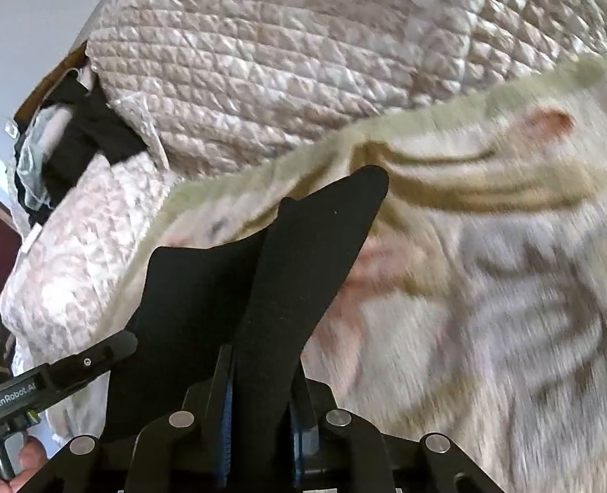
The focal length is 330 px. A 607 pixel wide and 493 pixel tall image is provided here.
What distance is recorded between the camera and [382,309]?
216 millimetres

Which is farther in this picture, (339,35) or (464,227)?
(339,35)

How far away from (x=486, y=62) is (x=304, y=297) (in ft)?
1.33

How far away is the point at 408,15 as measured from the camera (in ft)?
1.02

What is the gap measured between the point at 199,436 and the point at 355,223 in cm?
10.6

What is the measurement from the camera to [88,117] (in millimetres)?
528

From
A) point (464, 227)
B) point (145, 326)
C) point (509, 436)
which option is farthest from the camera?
point (464, 227)

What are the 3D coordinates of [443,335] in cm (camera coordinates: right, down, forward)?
(8.6, 5.1, 17.8)

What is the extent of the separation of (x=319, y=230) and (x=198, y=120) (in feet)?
1.50

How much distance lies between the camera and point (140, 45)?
0.46m

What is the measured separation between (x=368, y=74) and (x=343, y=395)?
0.39 meters

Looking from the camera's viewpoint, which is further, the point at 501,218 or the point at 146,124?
the point at 146,124

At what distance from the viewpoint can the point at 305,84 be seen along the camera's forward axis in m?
0.43

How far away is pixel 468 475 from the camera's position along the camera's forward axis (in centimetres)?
5.5

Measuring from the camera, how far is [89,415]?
11.82 inches

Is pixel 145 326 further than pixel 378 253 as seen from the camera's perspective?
No

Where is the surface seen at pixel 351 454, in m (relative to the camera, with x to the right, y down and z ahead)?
(0.013, 0.047, 0.063)

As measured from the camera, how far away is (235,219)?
0.43m

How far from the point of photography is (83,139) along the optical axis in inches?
20.62

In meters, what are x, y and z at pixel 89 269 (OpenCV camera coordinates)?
(-0.342, 0.032, 0.441)

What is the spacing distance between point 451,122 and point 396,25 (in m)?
0.15

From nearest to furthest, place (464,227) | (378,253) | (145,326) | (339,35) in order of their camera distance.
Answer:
(145,326), (464,227), (378,253), (339,35)

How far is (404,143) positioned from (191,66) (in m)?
0.36
